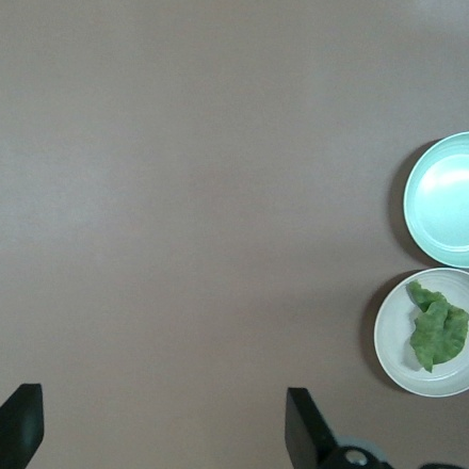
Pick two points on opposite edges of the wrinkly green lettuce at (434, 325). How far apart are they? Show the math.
Physical span ≈ 7.4 cm
Edges: (416, 326), (467, 324)
Apparent span = √((467 − 416)² + (326 − 324)²) = 51 px
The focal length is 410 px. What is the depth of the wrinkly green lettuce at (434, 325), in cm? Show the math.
Distance from the camera = focal length × physical span / apparent span = 410 × 7.4 / 51 = 59.5 cm
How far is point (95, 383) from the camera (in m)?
0.641
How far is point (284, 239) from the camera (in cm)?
62.4
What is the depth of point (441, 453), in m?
0.655
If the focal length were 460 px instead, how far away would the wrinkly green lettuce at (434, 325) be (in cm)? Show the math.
Distance from the camera = focal length × physical span / apparent span = 460 × 7.4 / 51 = 66.7 cm
